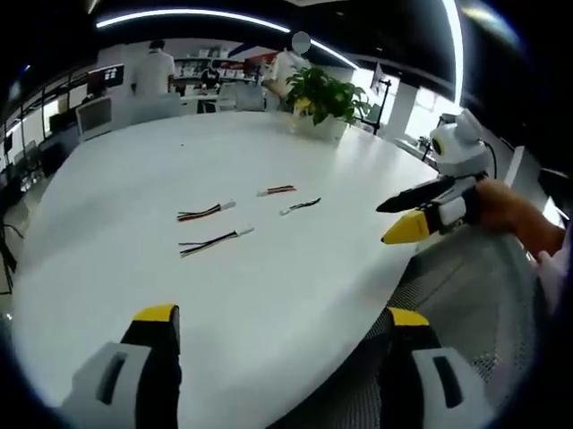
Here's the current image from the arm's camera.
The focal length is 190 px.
From the lens, the spot at x=179, y=195 is about 28.1 cm away.
The spot at x=258, y=231 is at a depth of 25.4 cm.
In camera coordinates, the spot at x=215, y=148 has a depth of 46.6 cm.
The z-distance from the camera to the spot at x=254, y=97 is 225.5 cm.
Measured from the camera, the spot at x=242, y=107 is 220.5 cm away.
Seen from the camera, the spot at x=214, y=232 lies at a depth of 23.5 cm.
